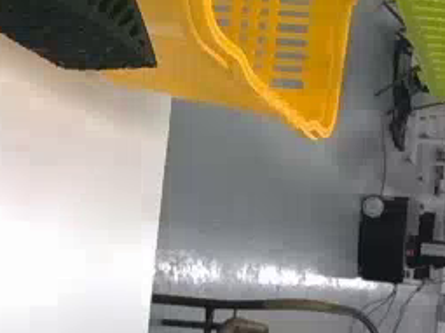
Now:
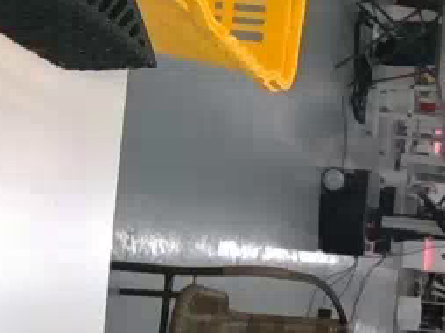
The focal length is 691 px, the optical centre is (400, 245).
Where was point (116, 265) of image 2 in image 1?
[158, 298]
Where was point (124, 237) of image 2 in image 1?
[167, 268]
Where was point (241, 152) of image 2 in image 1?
[282, 182]
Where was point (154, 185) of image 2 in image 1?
[196, 216]
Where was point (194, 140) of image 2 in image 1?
[235, 171]
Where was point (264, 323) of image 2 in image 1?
out of view
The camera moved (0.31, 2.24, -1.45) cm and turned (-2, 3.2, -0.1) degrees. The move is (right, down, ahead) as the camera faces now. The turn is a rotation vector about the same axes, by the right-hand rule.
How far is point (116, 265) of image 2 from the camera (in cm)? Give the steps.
Match in image 1: (158, 298)
Lens distortion: small
Corrected for the turn = (158, 298) rotated by (2, -3.2, 0.1) degrees = (114, 274)
Disparity in y = 274 − 265 = 9 px, too small to triangulate
Depth by eye ≈ 159.4 cm
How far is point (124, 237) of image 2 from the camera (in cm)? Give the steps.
Match in image 1: (167, 268)
Lens distortion: small
Corrected for the turn = (167, 268) rotated by (2, -3.2, 0.1) degrees = (123, 244)
Disparity in y = 244 − 237 = 7 px, too small to triangulate
Depth by eye ≈ 211.6 cm
